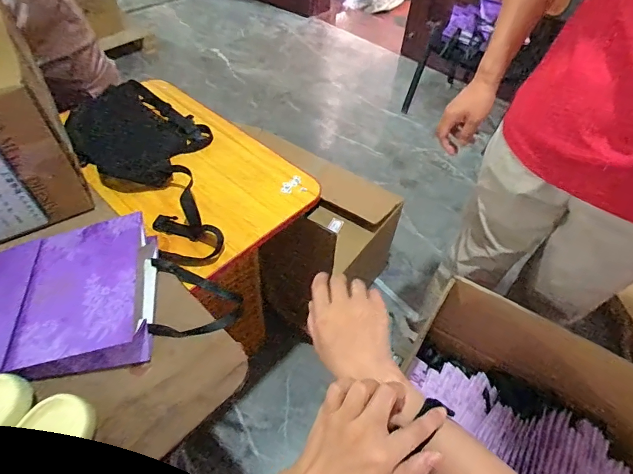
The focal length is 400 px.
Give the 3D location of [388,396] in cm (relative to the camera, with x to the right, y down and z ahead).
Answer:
(6.0, 13.4, 33.8)

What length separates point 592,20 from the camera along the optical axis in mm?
552

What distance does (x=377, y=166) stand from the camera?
5.961 ft

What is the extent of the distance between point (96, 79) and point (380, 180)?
112.9 cm

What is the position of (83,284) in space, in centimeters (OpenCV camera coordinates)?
(-30.9, 6.3, 52.6)

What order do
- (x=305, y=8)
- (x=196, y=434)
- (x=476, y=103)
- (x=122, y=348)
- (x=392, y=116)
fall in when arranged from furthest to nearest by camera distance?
1. (x=305, y=8)
2. (x=392, y=116)
3. (x=196, y=434)
4. (x=476, y=103)
5. (x=122, y=348)

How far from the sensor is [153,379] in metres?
0.513

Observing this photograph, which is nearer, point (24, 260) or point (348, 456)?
point (348, 456)

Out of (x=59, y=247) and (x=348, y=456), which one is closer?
(x=348, y=456)

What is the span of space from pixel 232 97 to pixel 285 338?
4.136ft

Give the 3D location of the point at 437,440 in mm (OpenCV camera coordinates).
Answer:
(108, 182, 361)

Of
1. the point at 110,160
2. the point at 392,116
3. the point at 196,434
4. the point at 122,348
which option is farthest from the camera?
the point at 392,116

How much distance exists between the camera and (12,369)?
475mm

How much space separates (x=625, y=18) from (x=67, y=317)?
802 millimetres

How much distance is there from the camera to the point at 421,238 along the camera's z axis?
5.128 ft

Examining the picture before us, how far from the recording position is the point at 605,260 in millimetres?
675

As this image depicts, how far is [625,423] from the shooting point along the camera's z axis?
2.489 ft

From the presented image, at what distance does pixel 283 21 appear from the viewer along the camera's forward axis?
2424mm

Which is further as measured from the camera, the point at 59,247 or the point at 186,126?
the point at 186,126

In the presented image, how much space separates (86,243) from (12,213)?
0.486 feet

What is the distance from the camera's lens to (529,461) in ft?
2.470

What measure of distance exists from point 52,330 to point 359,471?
0.416 meters

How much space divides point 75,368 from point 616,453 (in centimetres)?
92.3
